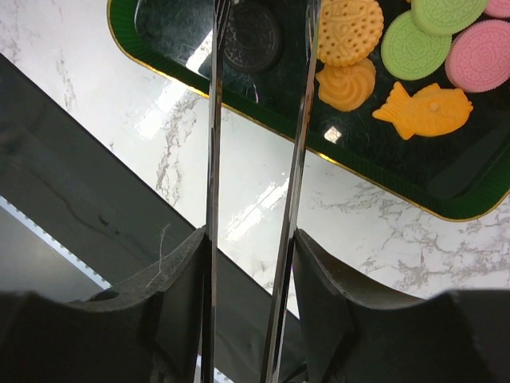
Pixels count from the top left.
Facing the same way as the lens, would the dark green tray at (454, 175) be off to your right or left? right
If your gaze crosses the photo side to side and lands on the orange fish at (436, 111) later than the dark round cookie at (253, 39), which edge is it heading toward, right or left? right
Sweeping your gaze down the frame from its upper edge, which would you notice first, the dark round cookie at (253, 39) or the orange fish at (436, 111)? the dark round cookie
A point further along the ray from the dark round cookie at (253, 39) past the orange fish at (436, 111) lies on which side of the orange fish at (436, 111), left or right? right
